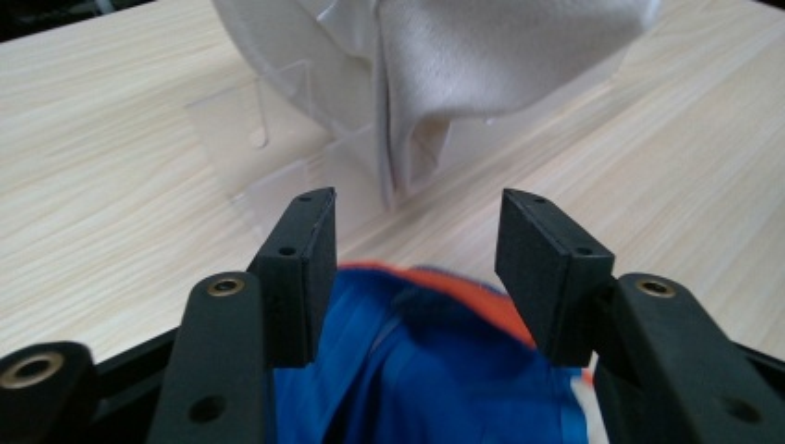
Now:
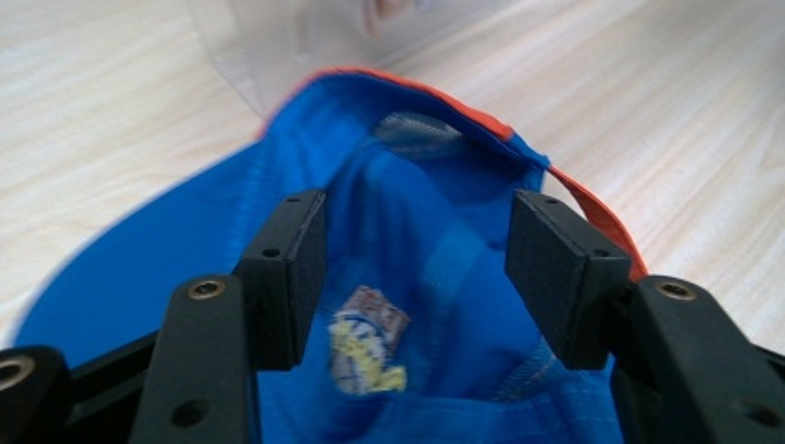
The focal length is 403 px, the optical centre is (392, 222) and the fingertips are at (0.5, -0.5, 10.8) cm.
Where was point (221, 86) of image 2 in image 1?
[238, 227]
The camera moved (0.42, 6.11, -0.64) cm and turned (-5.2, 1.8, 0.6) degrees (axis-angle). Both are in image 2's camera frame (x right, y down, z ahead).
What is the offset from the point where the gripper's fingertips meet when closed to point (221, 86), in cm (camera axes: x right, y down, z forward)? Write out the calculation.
Match in image 1: (238, 227)
Lens distortion: small
Without the rotation = (238, 227) rotated by (5.2, -1.8, -0.6) degrees = (223, 192)
Shift in y = 192 - 86 = 106 px
Pixels from centre = 192 - 222 = -30 px
Depth = (focal length × move down - pixels from centre × move ahead) / shift = (403 × 6.11 - (-30) × (-0.64)) / 106 = (2462.33 - 19.2) / 106 = 2443.13 / 106 = 23.0 cm
Right of the camera ≈ -9.9 cm
Down from the camera ≈ -7.9 cm
Offset = (right, down, depth) - fingertips = (-9.9, -7.9, 23.0) - (0.5, -0.5, 10.8) = (-10.4, -7.4, 12.2) cm
Would the fingertips close on that exact spot? no
